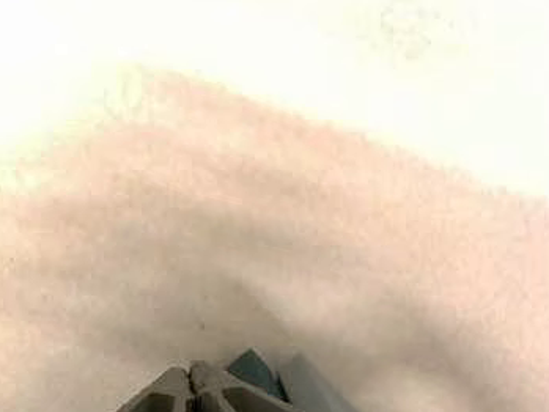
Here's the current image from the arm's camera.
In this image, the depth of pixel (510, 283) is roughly 23 centimetres.
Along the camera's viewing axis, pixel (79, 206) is 20 centimetres out.
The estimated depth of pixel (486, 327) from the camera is 23 centimetres.
